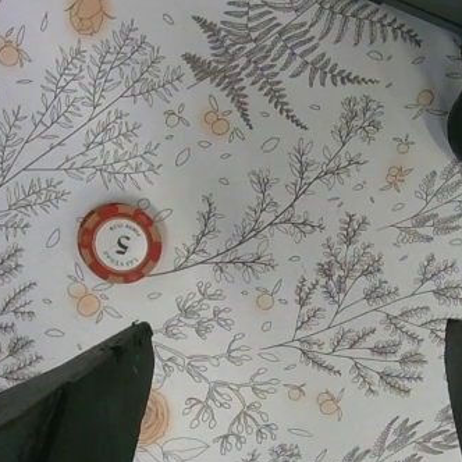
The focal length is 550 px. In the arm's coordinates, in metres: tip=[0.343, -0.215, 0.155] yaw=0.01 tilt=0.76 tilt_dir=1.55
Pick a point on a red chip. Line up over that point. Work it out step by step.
Red chip: at (118, 238)
Where the gripper would land: (292, 274)
Error right in the image ≈ -0.086 m
Error up in the image ≈ 0.021 m
Image right, in the arm's axes = (cos(yaw), sin(yaw)) = (cos(0.01), sin(0.01)) = (1.000, 0.010)
Image up, in the arm's axes = (-sin(yaw), cos(yaw)) = (-0.010, 1.000)
Move = error right * image right + error up * image up = -0.086 * (1.000, 0.010) + 0.021 * (-0.010, 1.000) = (-0.086, 0.020) m
Goal = tip + move = (0.343, -0.215) + (-0.086, 0.020) = (0.257, -0.195) m
Distance to move = sqrt((-0.086)^2 + 0.020^2) = 0.088 m
Already lined up (within 0.02 m)? 0.088 >= 0.02, so no
